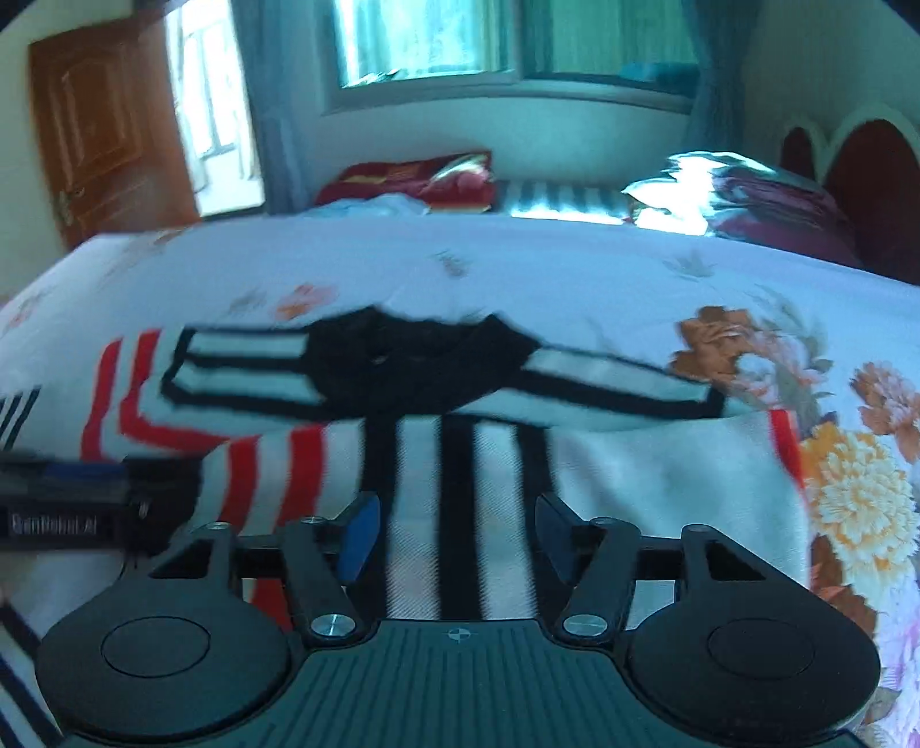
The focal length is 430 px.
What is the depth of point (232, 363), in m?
0.28
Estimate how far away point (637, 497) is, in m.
0.17
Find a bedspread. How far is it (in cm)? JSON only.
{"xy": [822, 341], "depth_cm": 26.0}
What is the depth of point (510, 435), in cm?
20.9
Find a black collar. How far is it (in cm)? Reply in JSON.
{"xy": [372, 362], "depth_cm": 26.8}
